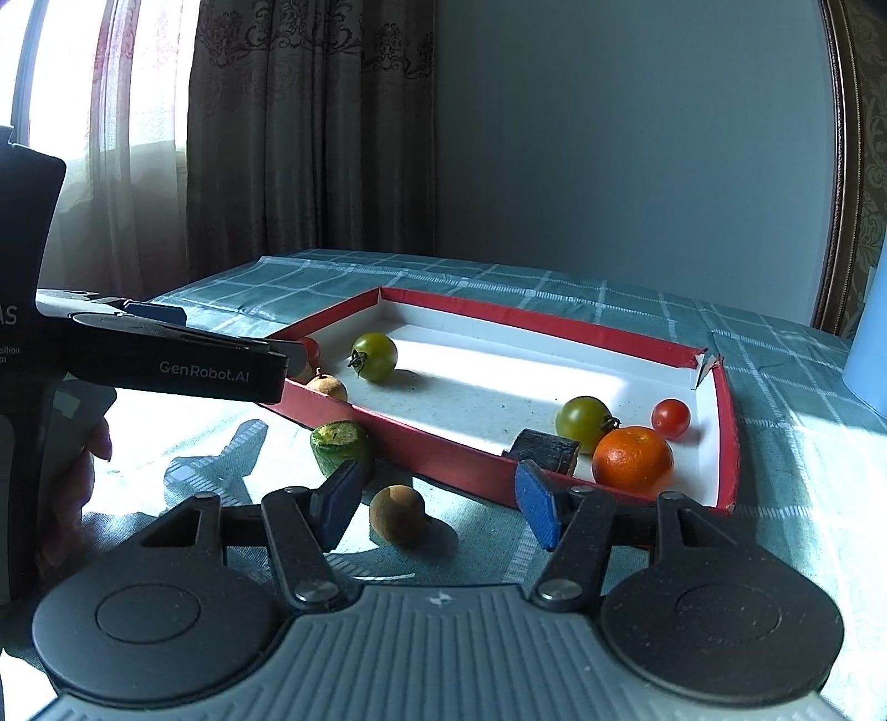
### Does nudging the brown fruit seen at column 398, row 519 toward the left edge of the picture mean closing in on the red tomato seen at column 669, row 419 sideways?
No

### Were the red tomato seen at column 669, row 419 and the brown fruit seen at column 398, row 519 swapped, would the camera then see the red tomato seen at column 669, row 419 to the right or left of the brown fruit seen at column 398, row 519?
Left

